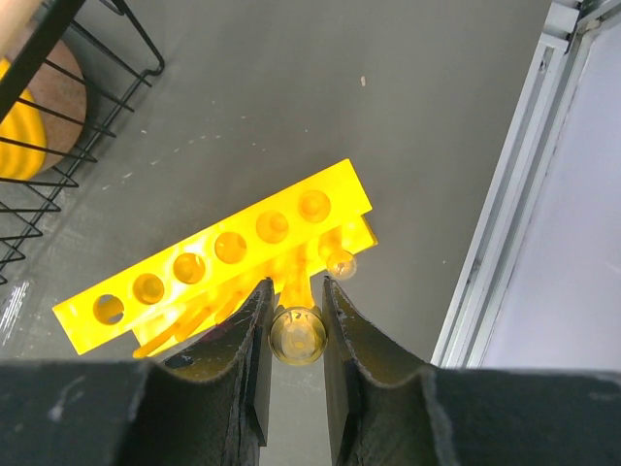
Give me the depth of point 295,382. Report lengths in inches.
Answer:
Depth: 14.3 inches.
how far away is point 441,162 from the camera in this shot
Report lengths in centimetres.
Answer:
Roughly 35.1 centimetres.
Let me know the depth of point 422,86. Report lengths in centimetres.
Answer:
About 34.4 centimetres.
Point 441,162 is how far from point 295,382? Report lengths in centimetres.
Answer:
Roughly 24.9 centimetres.
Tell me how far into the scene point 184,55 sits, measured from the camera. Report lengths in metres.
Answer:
Roughly 0.337 metres.
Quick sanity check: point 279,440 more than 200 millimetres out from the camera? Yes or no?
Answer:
Yes
